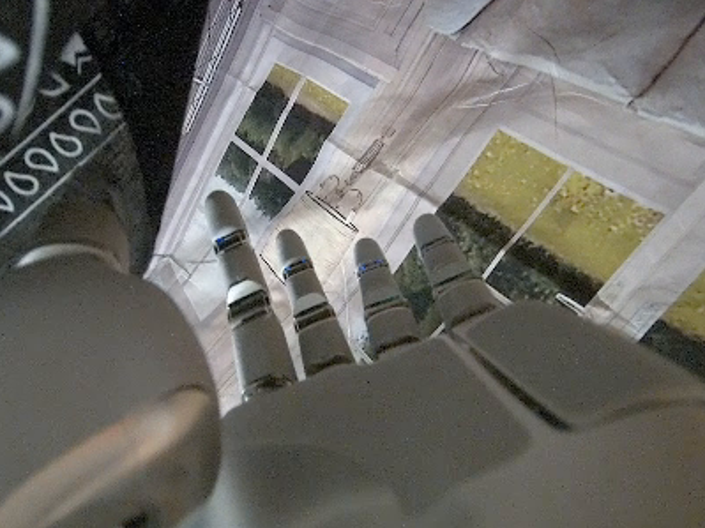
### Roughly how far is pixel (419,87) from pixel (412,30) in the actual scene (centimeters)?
around 6.9 cm

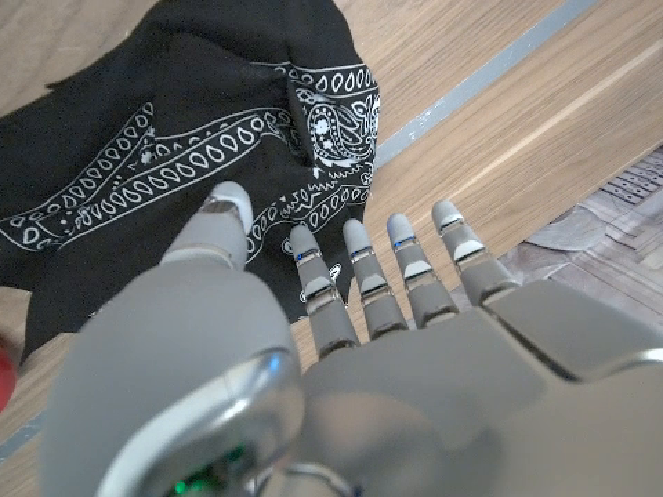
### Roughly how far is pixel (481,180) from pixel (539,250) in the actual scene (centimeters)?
around 17.0 cm

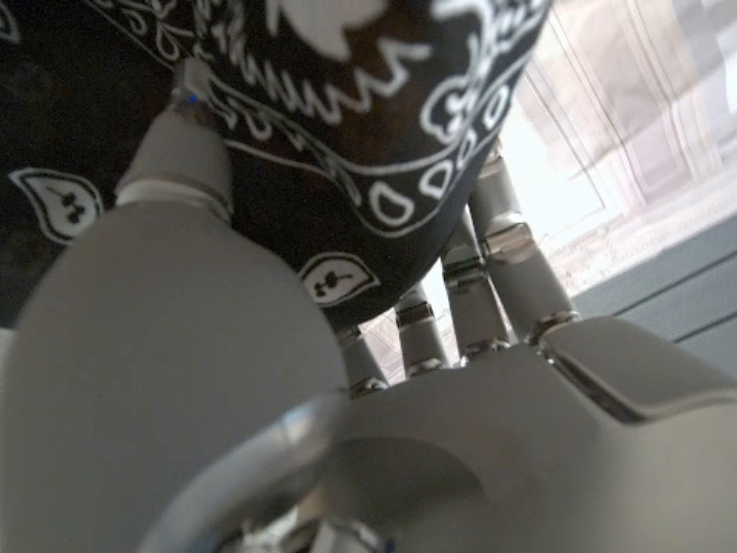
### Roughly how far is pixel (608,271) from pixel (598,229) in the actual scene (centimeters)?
around 9.8 cm

